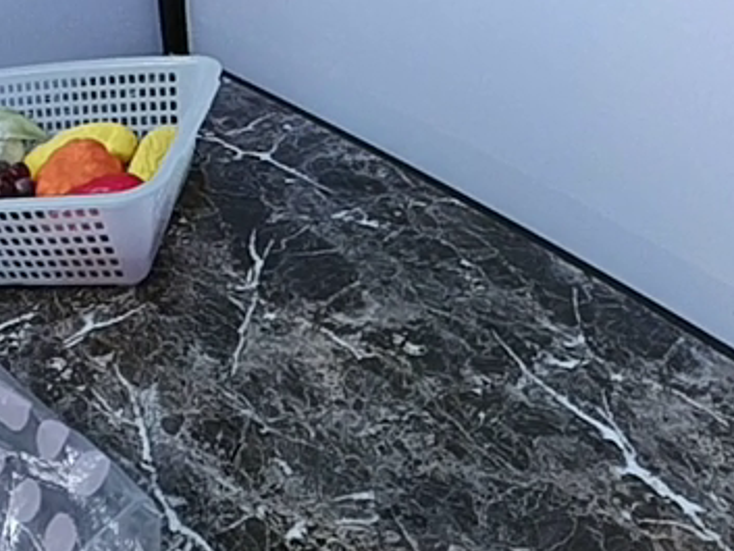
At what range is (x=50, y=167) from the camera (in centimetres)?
57.4

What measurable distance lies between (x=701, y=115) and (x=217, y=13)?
0.67m

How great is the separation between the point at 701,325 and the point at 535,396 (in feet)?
0.58

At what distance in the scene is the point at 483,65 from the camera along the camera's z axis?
0.61m

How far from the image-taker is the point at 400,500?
0.40 metres

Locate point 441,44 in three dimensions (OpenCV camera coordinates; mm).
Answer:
(66, -213, 633)

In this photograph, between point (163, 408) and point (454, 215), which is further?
point (454, 215)

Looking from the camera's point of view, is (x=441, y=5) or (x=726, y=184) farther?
(x=441, y=5)

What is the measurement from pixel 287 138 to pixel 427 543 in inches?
19.21

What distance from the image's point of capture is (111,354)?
1.600 feet

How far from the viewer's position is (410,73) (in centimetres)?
67.7

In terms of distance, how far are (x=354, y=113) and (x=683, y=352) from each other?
17.17 inches

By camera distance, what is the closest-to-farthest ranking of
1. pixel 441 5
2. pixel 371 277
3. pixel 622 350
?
pixel 622 350 → pixel 371 277 → pixel 441 5

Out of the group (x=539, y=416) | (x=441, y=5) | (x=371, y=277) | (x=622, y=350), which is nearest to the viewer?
(x=539, y=416)

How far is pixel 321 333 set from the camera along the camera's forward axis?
1.663 feet

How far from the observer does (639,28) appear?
478mm

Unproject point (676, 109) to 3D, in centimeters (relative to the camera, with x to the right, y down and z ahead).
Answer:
(22.5, -12.5, 48.0)

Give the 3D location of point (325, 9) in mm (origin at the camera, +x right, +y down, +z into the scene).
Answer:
(-49, -286, 736)

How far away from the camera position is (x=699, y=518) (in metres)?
0.38

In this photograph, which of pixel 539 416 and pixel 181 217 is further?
pixel 181 217

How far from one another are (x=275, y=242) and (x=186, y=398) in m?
0.18

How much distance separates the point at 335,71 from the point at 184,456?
18.95 inches

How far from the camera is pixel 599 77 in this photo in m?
0.52
